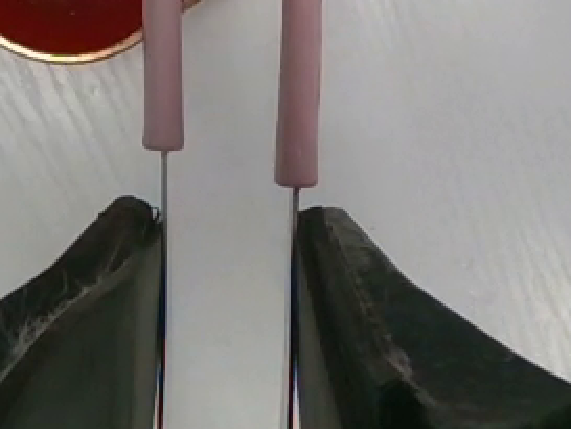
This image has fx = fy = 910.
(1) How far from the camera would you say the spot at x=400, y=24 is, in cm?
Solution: 23.1 cm.
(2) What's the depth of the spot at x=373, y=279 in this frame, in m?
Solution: 0.104 m.
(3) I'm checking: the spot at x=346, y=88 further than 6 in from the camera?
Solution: Yes.
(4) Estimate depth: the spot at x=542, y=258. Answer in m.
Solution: 0.259 m.
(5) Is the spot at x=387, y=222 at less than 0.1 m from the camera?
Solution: No.
